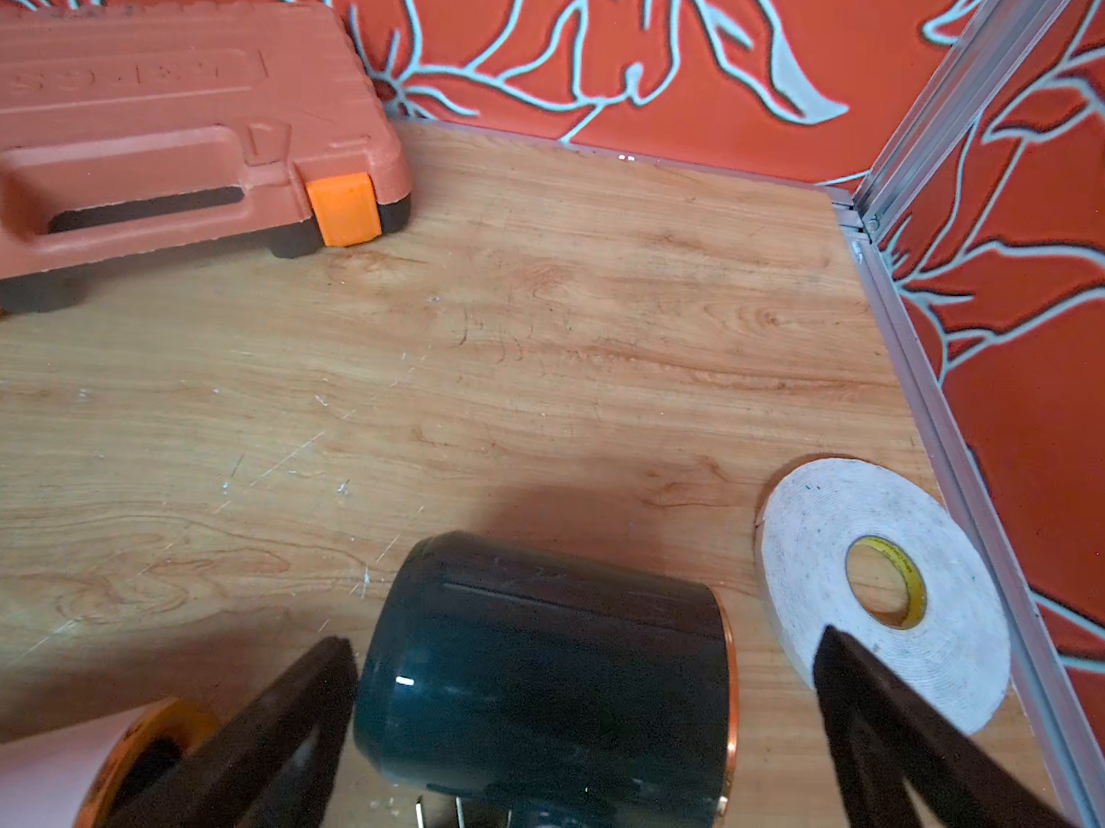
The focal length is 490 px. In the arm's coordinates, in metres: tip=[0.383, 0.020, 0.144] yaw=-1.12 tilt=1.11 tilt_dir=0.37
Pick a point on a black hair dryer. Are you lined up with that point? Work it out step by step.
Black hair dryer: pixel (545, 673)
Going straight down, the gripper lands at: (557, 695)
Offset right in the picture ≈ -0.004 m
Offset up in the picture ≈ 0.005 m
Picture right, in the arm's axes = (cos(yaw), sin(yaw)) = (cos(-1.12), sin(-1.12)) = (0.436, -0.900)
Picture up, in the arm's axes = (-sin(yaw), cos(yaw)) = (0.900, 0.436)
Move = offset right · picture right + offset up · picture up = -0.004 · (0.436, -0.900) + 0.005 · (0.900, 0.436) = (0.003, 0.006) m
Target = tip + move = (0.383, 0.020) + (0.003, 0.006) = (0.386, 0.026) m
Distance to move = √(0.003² + 0.006²) = 0.007 m
Lined up (within 0.02 m)? 0.007 < 0.02, so yes
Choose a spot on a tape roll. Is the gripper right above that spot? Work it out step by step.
Tape roll: pixel (874, 585)
Going straight down, the gripper lands at: (557, 695)
Offset right in the picture ≈ 0.169 m
Offset up in the picture ≈ 0.056 m
Picture right, in the arm's axes = (cos(yaw), sin(yaw)) = (cos(-1.12), sin(-1.12)) = (0.436, -0.900)
Picture up, in the arm's axes = (-sin(yaw), cos(yaw)) = (0.900, 0.436)
Move = offset right · picture right + offset up · picture up = 0.169 · (0.436, -0.900) + 0.056 · (0.900, 0.436) = (0.124, -0.128) m
Target = tip + move = (0.383, 0.020) + (0.124, -0.128) = (0.507, -0.108) m
Distance to move = √(0.124² + (-0.128)²) = 0.178 m
Lined up (within 0.02 m)? 0.178 ≥ 0.02, so no
